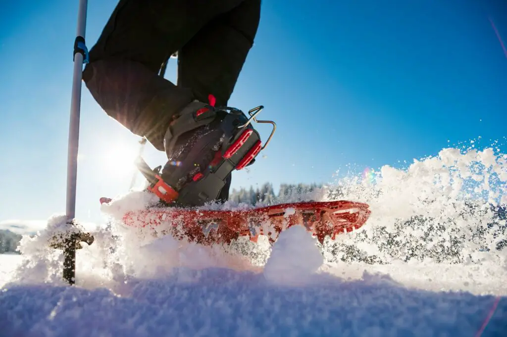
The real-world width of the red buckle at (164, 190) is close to 35 mm.
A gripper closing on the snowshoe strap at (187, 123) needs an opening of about 45 mm.
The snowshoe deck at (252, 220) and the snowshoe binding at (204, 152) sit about 231 mm from each other.
